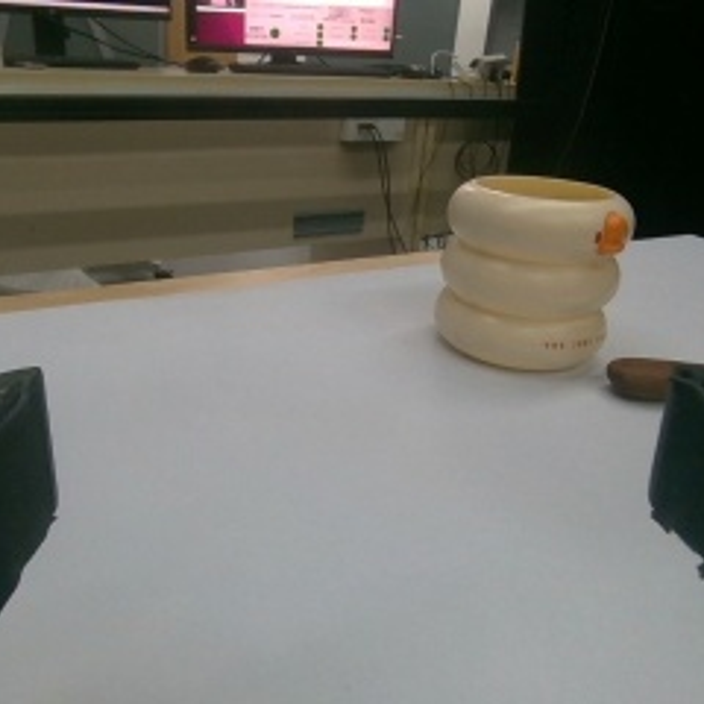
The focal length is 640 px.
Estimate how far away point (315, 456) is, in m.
0.288
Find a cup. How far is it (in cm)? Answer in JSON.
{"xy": [544, 227], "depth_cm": 33.4}
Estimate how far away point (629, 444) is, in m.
0.306
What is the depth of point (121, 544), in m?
0.231
